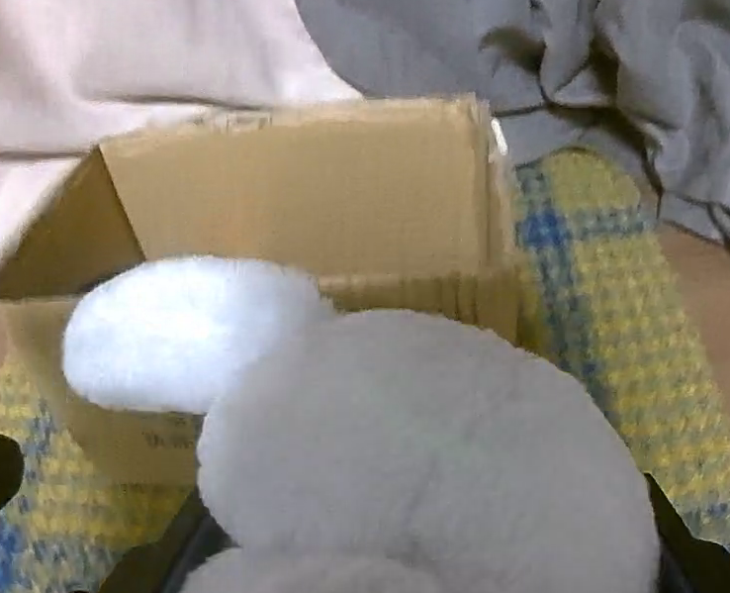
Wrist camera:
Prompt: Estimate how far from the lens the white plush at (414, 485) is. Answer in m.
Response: 0.083 meters

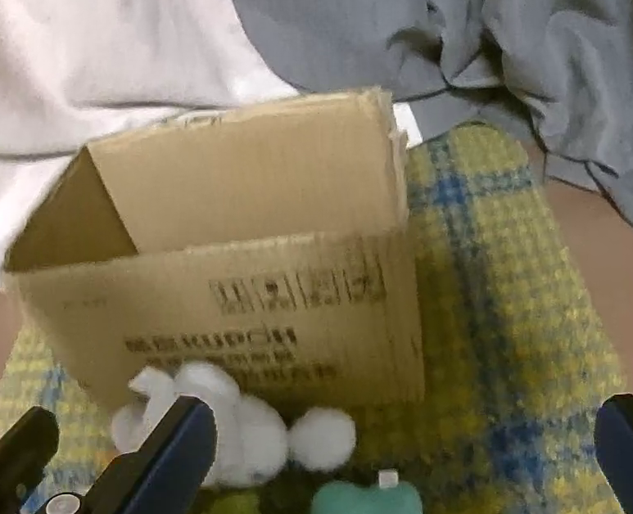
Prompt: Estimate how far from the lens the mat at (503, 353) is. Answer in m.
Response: 0.326 meters

